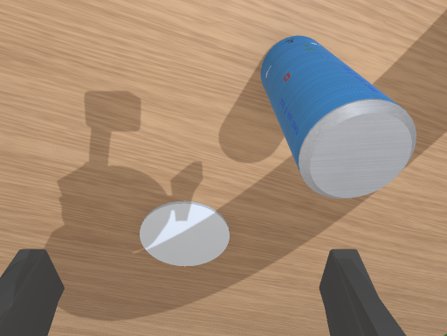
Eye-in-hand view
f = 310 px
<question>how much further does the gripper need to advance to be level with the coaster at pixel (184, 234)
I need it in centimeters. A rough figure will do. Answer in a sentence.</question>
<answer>The forward distance from the fingertips along the gripper's axis to the coaster at pixel (184, 234) is 18 cm.</answer>
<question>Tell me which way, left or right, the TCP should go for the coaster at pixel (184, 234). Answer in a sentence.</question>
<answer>Relative to the gripper, the coaster at pixel (184, 234) is on the left.</answer>
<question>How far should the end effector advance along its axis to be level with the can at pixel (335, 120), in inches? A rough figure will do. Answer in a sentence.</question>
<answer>The approach depth from the fingertips to the can at pixel (335, 120) is about 2 in.</answer>
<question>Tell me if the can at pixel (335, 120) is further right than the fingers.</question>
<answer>Yep.</answer>
